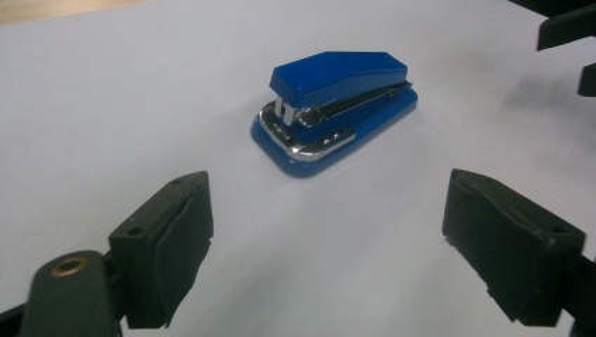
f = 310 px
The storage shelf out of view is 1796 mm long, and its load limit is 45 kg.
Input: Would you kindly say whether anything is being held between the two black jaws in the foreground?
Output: No, the space between the jaws is empty.
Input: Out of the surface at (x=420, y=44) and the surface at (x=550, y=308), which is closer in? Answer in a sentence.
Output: Of the surface at (x=420, y=44) and the surface at (x=550, y=308), the lower depth value goes to the surface at (x=550, y=308).
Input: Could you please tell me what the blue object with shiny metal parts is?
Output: It is a small stapler.
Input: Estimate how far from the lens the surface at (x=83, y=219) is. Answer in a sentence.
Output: From the viewpoint of this photo, the surface at (x=83, y=219) is 15.5 cm away.
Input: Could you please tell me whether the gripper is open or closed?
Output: It is open.
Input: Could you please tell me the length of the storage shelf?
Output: 1796 mm
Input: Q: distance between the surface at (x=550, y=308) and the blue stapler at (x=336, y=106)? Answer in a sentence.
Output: In the real scene, the surface at (x=550, y=308) and the blue stapler at (x=336, y=106) are separated by 15.4 cm, point to point.
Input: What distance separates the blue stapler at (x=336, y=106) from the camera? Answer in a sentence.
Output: In camera coordinates, the blue stapler at (x=336, y=106) has a depth of 19.9 cm.
